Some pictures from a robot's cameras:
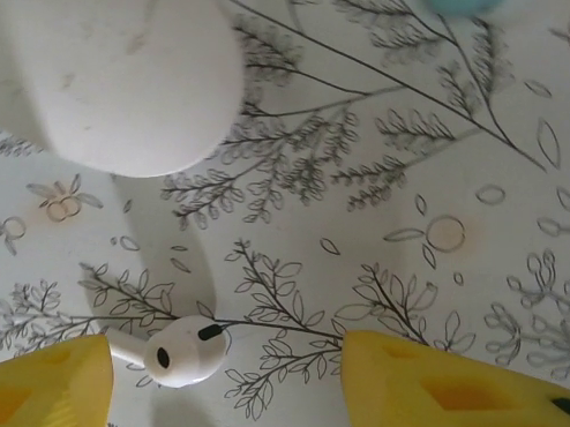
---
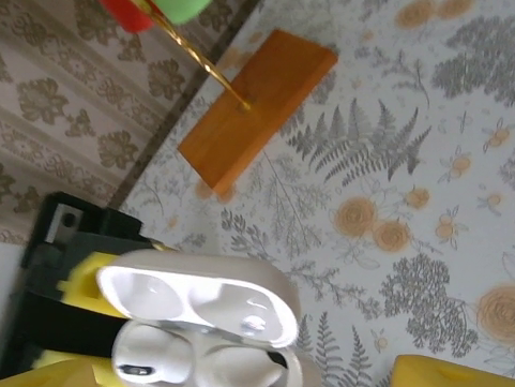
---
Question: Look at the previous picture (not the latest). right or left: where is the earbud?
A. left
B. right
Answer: A. left

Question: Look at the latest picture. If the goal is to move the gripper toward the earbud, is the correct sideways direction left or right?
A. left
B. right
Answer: A. left

